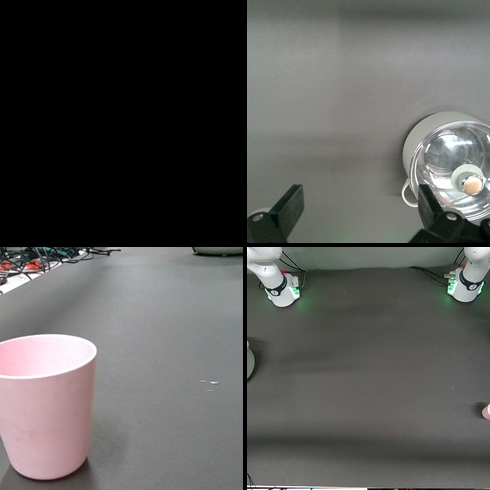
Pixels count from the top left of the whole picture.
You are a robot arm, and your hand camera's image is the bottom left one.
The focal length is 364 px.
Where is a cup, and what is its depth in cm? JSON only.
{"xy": [38, 404], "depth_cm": 21.1}
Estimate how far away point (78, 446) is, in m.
0.244
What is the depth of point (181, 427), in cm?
29.6
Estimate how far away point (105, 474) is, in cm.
25.1
